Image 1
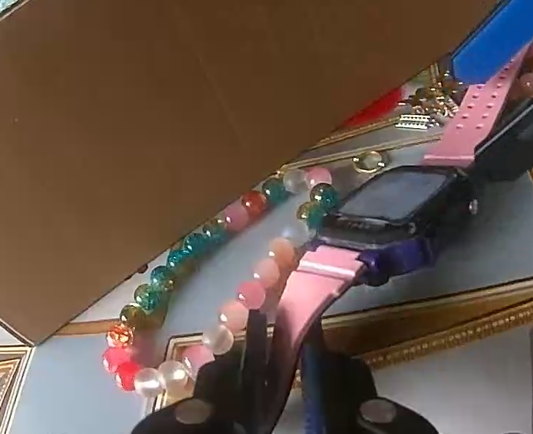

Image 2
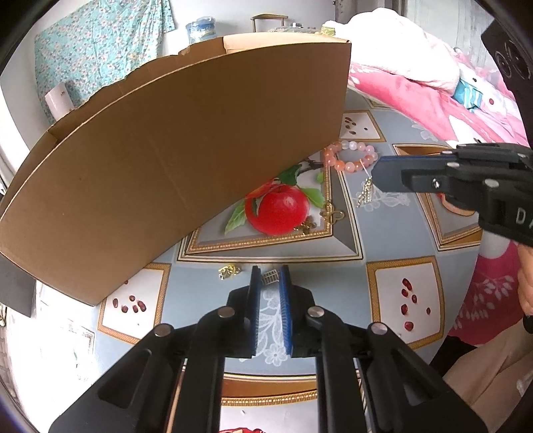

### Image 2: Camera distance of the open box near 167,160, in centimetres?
9.5

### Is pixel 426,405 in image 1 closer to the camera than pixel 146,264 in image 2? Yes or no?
Yes

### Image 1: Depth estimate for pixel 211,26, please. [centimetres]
14.6

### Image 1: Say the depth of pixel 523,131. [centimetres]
11.8

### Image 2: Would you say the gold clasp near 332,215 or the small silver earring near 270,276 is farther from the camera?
gold clasp

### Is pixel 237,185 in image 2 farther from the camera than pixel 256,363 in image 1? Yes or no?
Yes

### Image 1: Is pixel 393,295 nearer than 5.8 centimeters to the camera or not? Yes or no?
No

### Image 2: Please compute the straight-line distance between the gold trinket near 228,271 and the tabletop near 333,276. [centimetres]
6.7

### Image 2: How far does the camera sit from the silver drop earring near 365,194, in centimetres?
15.6

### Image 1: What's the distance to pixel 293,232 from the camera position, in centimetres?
16.0

